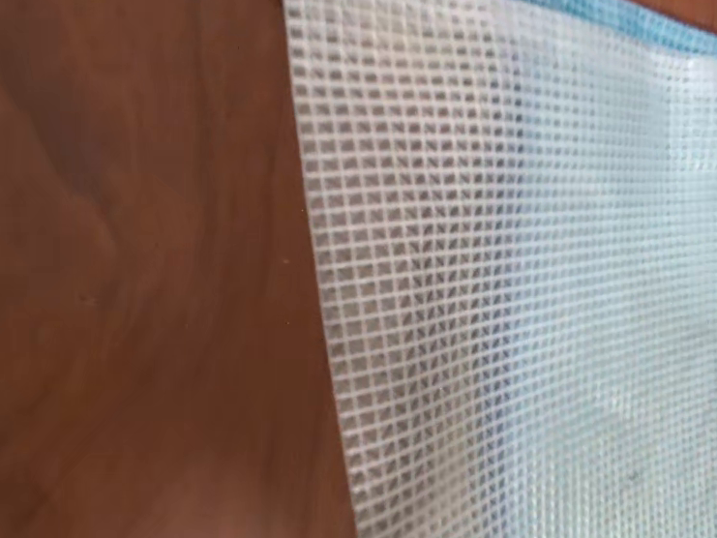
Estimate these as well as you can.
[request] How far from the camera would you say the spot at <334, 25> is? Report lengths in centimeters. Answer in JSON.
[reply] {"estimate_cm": 13.2}
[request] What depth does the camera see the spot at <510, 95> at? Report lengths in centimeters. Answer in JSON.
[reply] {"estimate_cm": 14.5}
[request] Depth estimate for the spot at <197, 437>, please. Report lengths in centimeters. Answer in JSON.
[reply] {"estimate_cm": 13.1}
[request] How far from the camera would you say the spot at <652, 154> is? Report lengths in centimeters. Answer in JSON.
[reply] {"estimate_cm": 16.7}
